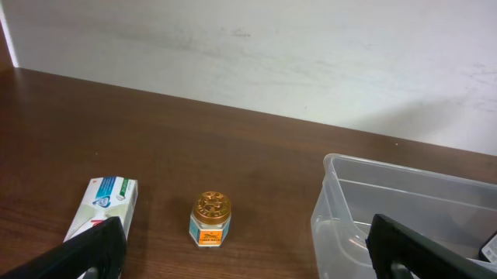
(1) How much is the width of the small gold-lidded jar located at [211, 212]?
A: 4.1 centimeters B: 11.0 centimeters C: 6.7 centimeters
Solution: A: 4.1 centimeters
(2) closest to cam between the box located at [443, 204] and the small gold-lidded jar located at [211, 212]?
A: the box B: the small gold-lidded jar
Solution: B: the small gold-lidded jar
